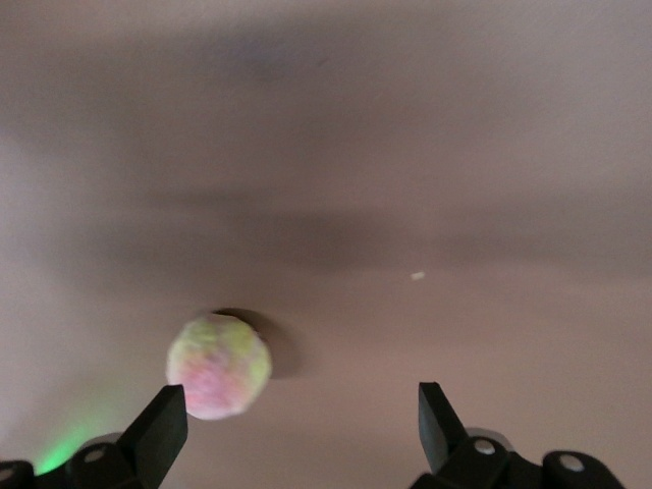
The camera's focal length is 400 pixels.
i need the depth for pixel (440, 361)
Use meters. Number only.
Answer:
0.288
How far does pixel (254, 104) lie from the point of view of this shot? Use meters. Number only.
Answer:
0.224
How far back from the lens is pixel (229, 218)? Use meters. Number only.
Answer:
0.271
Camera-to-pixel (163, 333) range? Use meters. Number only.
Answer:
0.359
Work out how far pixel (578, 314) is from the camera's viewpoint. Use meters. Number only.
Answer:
0.240
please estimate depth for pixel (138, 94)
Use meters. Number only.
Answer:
0.240
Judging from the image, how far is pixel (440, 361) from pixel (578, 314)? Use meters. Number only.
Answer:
0.096
